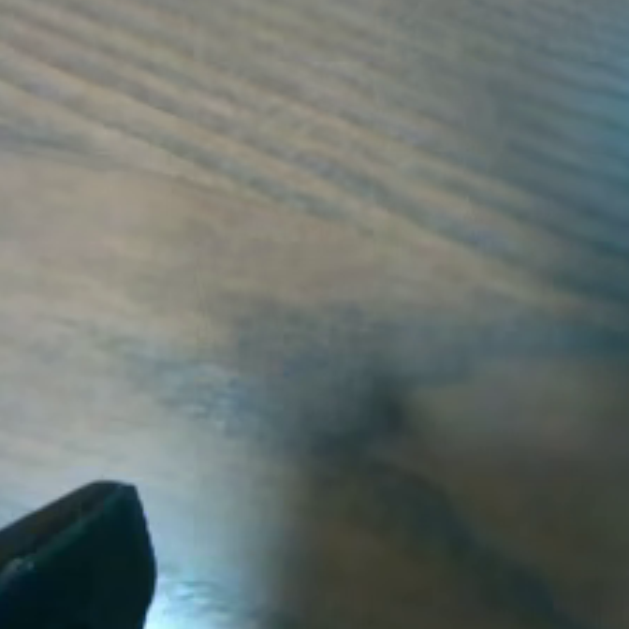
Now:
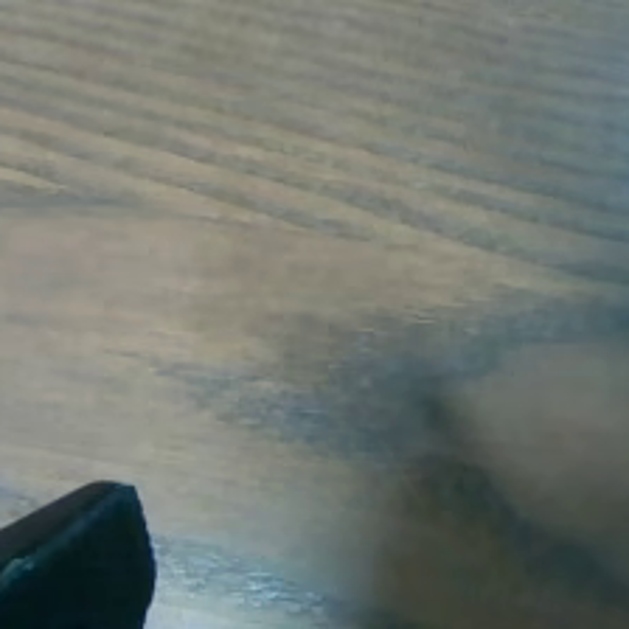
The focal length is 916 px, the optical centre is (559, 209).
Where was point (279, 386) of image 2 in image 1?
[228, 373]
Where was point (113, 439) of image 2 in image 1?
[40, 414]
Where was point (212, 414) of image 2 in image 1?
[151, 397]
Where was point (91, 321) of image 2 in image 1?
[24, 278]
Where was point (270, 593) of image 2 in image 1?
[200, 600]
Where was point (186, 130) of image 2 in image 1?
[149, 73]
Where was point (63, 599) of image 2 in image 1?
on the gripper
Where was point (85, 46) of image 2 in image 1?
out of view
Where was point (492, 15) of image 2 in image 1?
out of view
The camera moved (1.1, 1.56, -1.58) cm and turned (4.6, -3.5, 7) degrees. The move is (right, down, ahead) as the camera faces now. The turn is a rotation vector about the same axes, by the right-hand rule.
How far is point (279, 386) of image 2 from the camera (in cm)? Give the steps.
In image 1: (228, 373)
Lens distortion: small
Corrected for the turn = (228, 373) rotated by (-4.6, 3.5, -7) degrees = (311, 482)
Parallax in y = 482 − 386 = 96 px
Pixels from centre = 482 − 209 = 273 px
Depth = (focal length × move down − pixels from centre × move ahead) / parallax = (916 × 1.56 − 273 × (-1.58)) / 96 = (1428.96 − (-431.34)) / 96 = 1860.3 / 96 = 19.4 cm
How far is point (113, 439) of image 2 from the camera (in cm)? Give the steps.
In image 1: (40, 414)
Lens distortion: small
Corrected for the turn = (40, 414) rotated by (-4.6, 3.5, -7) degrees = (133, 543)
Parallax in y = 543 − 439 = 104 px
Pixels from centre = 543 − 209 = 334 px
Depth = (focal length × move down − pixels from centre × move ahead) / parallax = (916 × 1.56 − 334 × (-1.58)) / 104 = (1428.96 − (-527.72)) / 104 = 1956.68 / 104 = 18.8 cm
